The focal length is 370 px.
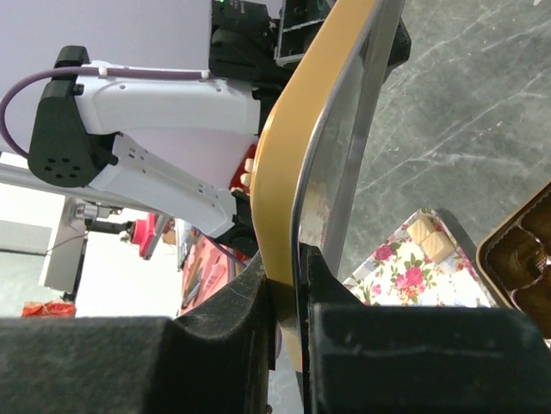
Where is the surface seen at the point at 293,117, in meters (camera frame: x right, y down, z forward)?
(0.004, -0.022, 0.092)

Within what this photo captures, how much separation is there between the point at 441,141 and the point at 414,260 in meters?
0.147

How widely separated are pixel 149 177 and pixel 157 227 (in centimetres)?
116.0

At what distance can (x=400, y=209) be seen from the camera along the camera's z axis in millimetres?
467

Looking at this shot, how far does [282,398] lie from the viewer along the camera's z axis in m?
0.589

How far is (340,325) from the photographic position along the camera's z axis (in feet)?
0.107

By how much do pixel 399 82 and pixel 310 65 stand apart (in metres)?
0.478

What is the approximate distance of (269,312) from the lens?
0.089m

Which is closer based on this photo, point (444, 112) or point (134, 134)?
point (444, 112)

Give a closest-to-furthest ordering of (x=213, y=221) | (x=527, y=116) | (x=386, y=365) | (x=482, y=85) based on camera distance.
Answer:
(x=386, y=365) < (x=527, y=116) < (x=482, y=85) < (x=213, y=221)

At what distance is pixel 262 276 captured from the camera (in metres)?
0.107

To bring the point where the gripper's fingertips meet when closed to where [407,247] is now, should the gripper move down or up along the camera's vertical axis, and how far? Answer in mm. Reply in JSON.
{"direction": "down", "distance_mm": 30}

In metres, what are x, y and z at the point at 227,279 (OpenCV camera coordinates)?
(-0.098, 0.150, 0.792)

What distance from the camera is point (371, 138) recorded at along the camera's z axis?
0.548m

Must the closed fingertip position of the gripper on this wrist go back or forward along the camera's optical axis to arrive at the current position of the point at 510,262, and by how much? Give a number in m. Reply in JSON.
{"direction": "forward", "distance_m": 0.153}

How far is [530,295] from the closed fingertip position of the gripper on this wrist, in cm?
23.2

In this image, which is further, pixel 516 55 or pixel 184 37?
pixel 184 37

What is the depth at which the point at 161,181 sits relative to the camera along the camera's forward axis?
1.621 ft

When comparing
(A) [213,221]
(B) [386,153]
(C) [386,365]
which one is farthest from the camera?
(A) [213,221]

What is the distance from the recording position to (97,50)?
669 millimetres

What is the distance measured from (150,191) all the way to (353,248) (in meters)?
0.286

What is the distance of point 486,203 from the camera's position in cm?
36.5

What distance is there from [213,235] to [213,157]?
353 millimetres

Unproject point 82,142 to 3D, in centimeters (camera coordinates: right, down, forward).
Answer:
(-19.8, -6.6, 40.2)

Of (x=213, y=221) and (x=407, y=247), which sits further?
(x=213, y=221)

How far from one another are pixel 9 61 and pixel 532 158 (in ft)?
2.592

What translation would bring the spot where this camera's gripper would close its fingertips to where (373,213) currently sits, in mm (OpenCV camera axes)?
(128, -9, 361)
